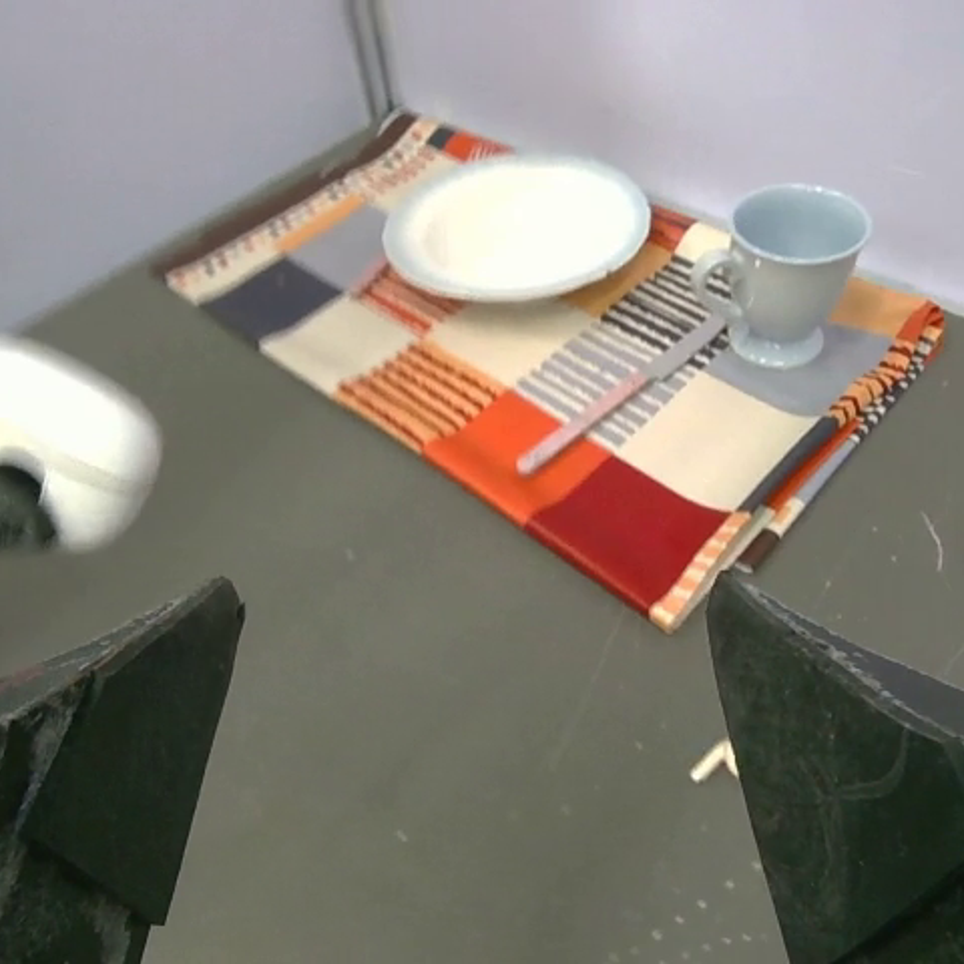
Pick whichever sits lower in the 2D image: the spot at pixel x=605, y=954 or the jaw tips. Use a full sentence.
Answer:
In the 2D image, the spot at pixel x=605, y=954 appears lower than the jaw tips.
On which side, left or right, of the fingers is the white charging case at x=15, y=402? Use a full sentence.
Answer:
In this image, the white charging case at x=15, y=402 sits on the gripper's left.
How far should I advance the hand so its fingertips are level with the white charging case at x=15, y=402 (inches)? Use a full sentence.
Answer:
Measured along the approach axis, the fingertips are short of the white charging case at x=15, y=402 by 2.1 in.
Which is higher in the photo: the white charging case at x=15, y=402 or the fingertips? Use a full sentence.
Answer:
In the photo, the white charging case at x=15, y=402 appears higher than the fingertips.
